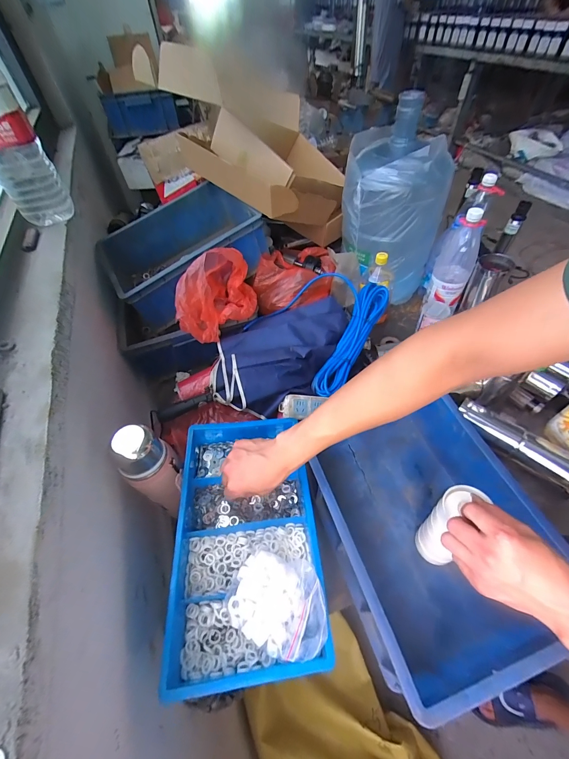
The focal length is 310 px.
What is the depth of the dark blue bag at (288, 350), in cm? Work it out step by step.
Opposite edges: (213, 395), (348, 316)
Actual size ~ 37.2 cm
Size in the image = sqrt((348 - 213)**2 + (395 - 316)**2) = 156 px
Distance = focal length * actual size / size in the image = 310 * 37.2 / 156 = 73.9 cm
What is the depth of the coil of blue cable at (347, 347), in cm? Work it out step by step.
Opposite edges: (379, 285), (323, 396)
Actual size ~ 30.2 cm
Size in the image = sqrt((379 - 323)**2 + (396 - 285)**2) = 124 px
Distance = focal length * actual size / size in the image = 310 * 30.2 / 124 = 75.5 cm
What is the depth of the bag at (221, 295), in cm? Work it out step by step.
Opposite edges: (215, 248), (215, 342)
Actual size ~ 22.1 cm
Size in the image = 342 - 248 = 94 px
Distance = focal length * actual size / size in the image = 310 * 22.1 / 94 = 72.9 cm
